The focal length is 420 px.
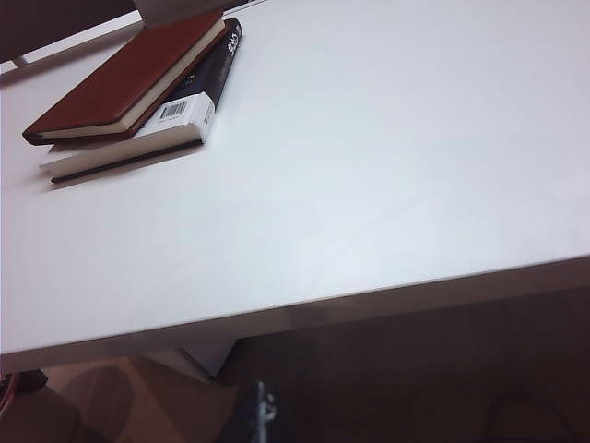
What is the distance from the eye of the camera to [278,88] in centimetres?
41.2

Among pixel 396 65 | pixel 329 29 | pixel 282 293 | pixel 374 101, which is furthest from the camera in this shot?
pixel 329 29

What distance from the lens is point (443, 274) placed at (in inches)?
8.18

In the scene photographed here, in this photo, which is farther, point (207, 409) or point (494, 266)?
point (207, 409)

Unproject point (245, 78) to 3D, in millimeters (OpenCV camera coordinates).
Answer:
(-59, -152, 452)

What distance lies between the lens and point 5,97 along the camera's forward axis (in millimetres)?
733

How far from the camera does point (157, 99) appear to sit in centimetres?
41.0

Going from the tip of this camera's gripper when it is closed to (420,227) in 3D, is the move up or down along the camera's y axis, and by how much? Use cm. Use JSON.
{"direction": "up", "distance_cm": 3.3}

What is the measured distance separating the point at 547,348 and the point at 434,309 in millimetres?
855

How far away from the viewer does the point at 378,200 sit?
0.259 metres

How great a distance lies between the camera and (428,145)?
0.916ft

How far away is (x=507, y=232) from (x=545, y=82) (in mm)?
137

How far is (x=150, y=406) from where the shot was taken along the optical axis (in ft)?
3.622

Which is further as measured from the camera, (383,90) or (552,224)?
(383,90)

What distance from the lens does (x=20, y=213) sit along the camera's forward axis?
0.408 meters

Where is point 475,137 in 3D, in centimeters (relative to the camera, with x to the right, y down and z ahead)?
(11.2, -5.3, 26.9)

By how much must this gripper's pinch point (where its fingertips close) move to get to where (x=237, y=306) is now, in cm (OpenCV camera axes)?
(-2.6, 1.2, 14.1)

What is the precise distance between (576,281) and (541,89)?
0.477 feet

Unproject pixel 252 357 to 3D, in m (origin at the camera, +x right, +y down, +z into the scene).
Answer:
(-0.126, 0.360, 1.103)

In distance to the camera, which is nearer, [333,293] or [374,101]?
[333,293]

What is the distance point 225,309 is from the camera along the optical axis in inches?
9.38

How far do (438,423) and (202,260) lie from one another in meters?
0.785

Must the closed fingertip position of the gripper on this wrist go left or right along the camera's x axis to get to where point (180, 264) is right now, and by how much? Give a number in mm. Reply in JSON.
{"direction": "left", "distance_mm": 71}

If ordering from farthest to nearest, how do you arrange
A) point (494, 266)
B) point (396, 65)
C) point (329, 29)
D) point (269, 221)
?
point (329, 29), point (396, 65), point (269, 221), point (494, 266)

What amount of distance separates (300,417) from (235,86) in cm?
78.3

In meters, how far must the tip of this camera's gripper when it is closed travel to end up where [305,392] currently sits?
0.971

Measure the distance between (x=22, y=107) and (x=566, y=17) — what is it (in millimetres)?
722
